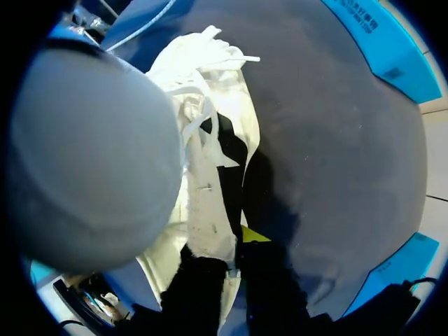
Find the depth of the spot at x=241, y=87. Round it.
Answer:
6 in from the camera.
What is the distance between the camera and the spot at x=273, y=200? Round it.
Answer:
6 in.
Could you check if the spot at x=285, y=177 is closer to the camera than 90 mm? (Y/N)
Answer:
N
